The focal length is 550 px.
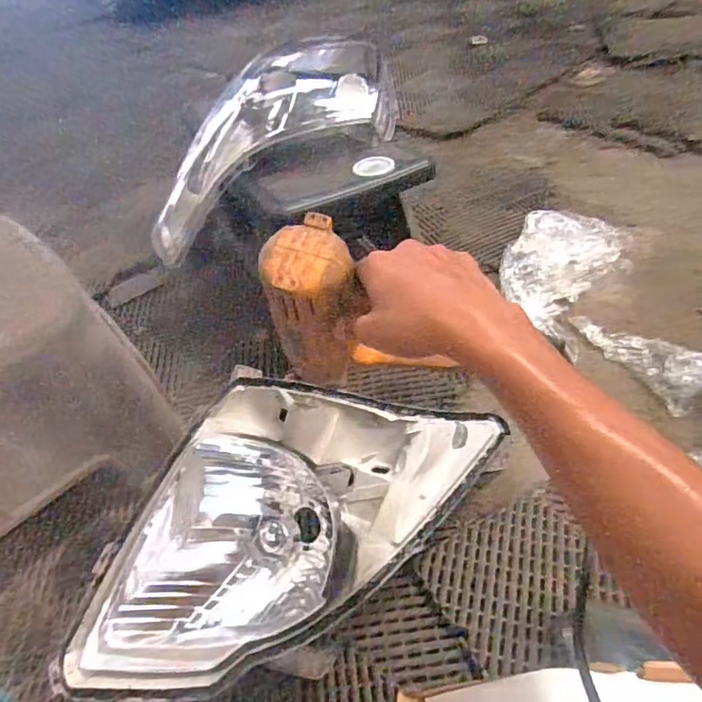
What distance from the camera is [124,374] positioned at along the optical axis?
0.747 m

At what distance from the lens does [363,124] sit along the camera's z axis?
764mm

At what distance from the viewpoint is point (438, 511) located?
0.634m

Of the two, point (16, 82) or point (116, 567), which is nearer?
point (116, 567)

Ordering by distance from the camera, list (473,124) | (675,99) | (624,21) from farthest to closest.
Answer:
1. (624,21)
2. (473,124)
3. (675,99)

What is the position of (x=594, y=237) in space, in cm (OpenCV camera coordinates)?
(45.7, -21.2, 102.5)

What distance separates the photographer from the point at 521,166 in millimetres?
1383

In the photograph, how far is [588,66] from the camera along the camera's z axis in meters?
1.548

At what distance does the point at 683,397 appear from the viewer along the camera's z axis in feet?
2.606

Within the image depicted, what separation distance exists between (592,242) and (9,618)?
3.572 feet

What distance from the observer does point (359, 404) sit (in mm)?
642

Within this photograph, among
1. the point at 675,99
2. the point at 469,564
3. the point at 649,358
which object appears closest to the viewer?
the point at 469,564

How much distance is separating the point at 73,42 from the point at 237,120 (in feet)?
5.668

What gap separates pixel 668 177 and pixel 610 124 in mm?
237

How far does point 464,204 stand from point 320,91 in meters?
0.617

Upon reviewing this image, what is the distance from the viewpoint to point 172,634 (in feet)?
1.975

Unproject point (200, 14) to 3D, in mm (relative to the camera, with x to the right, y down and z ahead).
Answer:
(-588, -1313, 2132)

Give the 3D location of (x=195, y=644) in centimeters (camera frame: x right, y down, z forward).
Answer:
(-17.1, 32.4, 60.3)

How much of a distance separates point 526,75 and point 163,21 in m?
1.404

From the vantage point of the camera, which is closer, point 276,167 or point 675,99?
point 276,167

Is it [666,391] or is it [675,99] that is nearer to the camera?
[666,391]

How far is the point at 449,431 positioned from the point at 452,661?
0.255m

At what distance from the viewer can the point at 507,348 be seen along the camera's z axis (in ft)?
1.036
